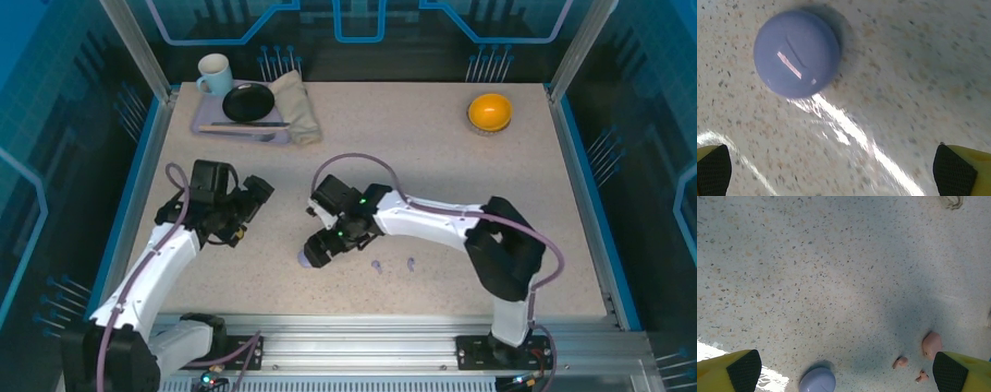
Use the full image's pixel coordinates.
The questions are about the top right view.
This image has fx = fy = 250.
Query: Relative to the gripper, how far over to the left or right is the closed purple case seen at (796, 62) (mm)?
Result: Left 18 mm
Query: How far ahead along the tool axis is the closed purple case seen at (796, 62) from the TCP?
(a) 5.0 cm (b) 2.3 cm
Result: a
